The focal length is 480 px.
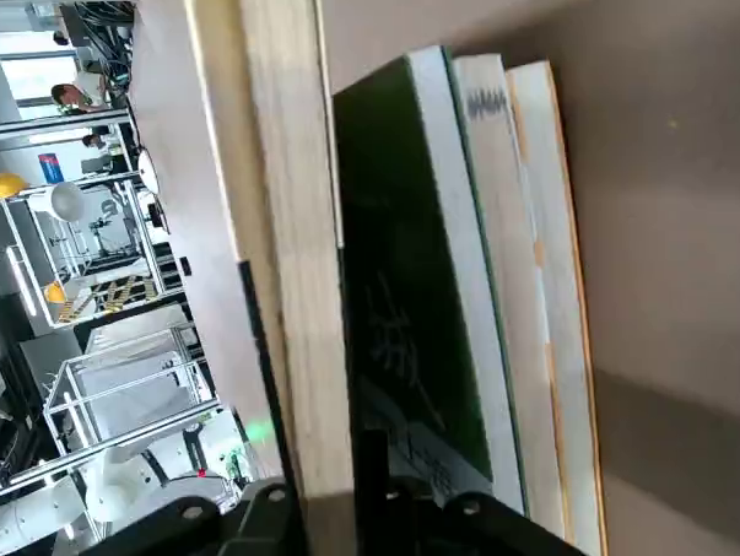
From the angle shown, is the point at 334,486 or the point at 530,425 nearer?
the point at 334,486

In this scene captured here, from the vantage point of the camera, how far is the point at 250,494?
11.3 centimetres

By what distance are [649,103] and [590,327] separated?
6.5cm

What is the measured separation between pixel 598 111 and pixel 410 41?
0.087 metres

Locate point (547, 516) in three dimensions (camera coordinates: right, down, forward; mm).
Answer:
(55, 73, 144)

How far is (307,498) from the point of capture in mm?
96

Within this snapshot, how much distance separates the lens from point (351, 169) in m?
0.155

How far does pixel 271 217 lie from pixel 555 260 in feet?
0.292

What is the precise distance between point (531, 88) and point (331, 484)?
10.8 cm

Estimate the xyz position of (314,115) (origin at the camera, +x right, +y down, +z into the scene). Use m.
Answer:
(-0.009, -0.026, 0.075)

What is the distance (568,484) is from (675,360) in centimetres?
5.5

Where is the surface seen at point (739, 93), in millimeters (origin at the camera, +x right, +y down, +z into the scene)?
(72, -36, 92)

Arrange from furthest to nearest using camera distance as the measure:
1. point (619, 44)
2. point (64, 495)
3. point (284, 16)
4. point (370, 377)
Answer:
point (64, 495), point (370, 377), point (619, 44), point (284, 16)

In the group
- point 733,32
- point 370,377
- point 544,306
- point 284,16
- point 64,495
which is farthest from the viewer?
point 64,495

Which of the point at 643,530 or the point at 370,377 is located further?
the point at 370,377

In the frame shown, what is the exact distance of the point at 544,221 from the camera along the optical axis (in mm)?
130

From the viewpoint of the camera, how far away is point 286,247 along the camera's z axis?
0.079 meters

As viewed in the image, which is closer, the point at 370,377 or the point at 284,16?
the point at 284,16

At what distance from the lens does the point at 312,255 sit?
0.081 metres

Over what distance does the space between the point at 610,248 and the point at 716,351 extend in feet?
0.116

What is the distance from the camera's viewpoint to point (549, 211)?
0.429 ft

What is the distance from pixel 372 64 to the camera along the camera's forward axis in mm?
209

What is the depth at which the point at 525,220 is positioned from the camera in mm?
125
